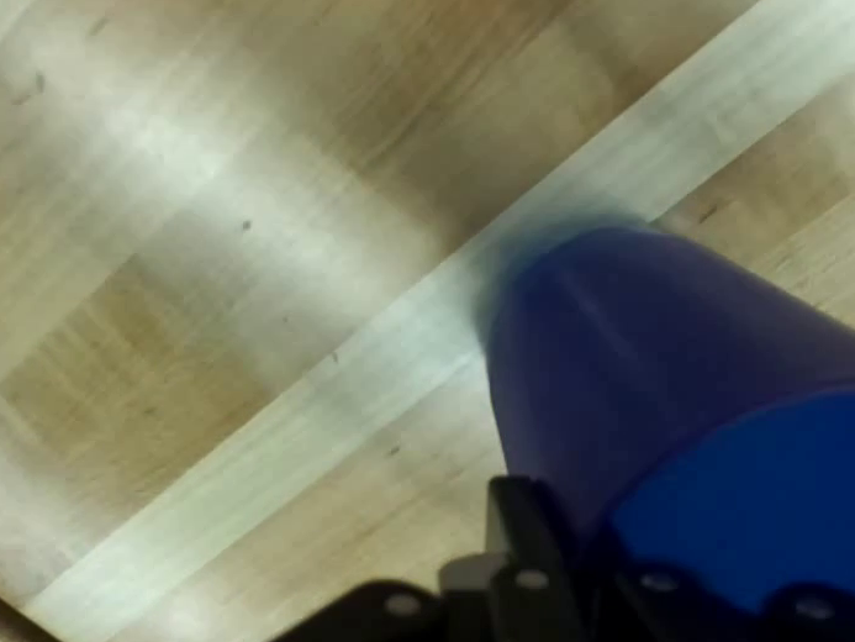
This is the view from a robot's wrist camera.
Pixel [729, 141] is 0.0 inches above the tabletop.
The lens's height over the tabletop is 8.7 inches.
